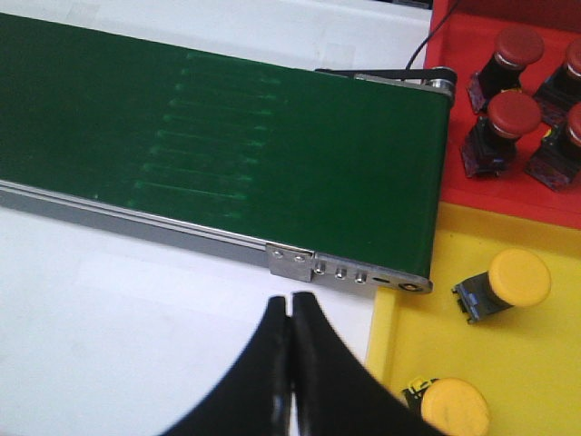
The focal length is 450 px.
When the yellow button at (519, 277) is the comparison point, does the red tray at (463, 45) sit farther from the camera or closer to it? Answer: farther
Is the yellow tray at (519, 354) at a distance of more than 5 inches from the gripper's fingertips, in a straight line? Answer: yes
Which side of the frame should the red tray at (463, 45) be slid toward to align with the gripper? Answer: left
